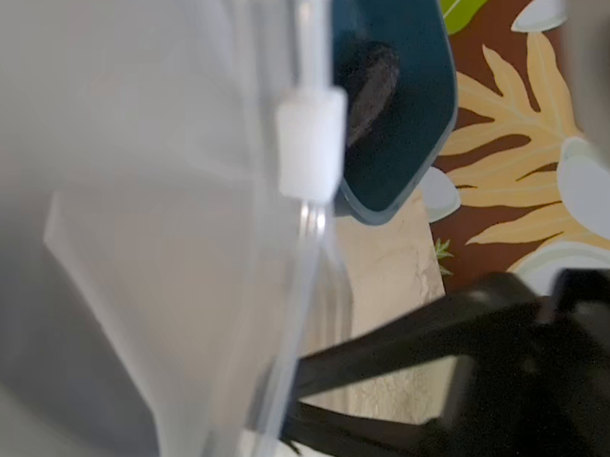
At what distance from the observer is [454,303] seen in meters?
0.143

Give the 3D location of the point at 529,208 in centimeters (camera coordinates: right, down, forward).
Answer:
(23.7, -1.7, 60.7)

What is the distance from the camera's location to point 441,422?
15.1 centimetres

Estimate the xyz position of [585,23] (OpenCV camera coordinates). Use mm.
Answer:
(42, -29, 91)

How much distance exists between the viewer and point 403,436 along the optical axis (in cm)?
15.2

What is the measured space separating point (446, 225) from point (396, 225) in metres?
0.164

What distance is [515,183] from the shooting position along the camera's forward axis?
0.607 m

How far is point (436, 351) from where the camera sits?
0.137 metres

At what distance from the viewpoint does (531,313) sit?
13.8 centimetres

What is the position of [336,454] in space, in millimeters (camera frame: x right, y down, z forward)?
(8, 62, 145)

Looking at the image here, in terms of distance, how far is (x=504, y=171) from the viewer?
0.611 metres

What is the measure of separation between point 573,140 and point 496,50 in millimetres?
116

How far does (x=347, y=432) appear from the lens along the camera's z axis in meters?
0.144

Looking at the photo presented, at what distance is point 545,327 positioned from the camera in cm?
13.8

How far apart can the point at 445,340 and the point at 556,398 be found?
2.8cm

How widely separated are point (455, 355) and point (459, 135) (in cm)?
51.9
